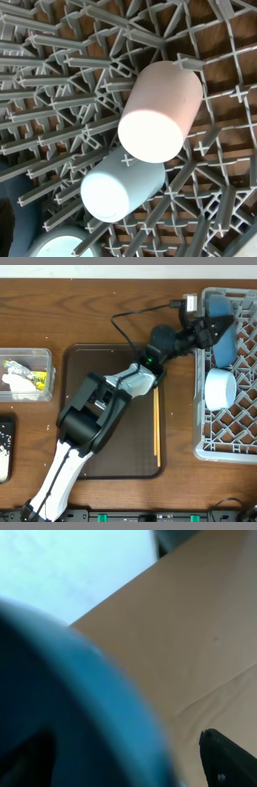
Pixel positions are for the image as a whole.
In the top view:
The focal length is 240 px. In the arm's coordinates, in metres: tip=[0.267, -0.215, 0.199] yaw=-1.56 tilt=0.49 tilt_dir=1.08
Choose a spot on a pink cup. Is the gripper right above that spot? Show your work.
Pink cup: pixel (158, 109)
Where the gripper would land: (202, 143)
Gap right in the picture ≈ -0.030 m
Gap up in the picture ≈ 0.031 m
Picture right, in the arm's axes = (cos(yaw), sin(yaw)) = (cos(-1.56), sin(-1.56)) = (0.011, -1.000)
Picture up, in the arm's axes = (-sin(yaw), cos(yaw)) = (1.000, 0.011)
Move = gap right · picture right + gap up · picture up = -0.030 · (0.011, -1.000) + 0.031 · (1.000, 0.011) = (0.031, 0.030) m
New position = tip + move = (0.267, -0.215) + (0.031, 0.030) = (0.298, -0.185) m
Length of the move = √(0.031² + 0.030²) = 0.043 m
Lined up (within 0.02 m)? 0.043 ≥ 0.02, so no
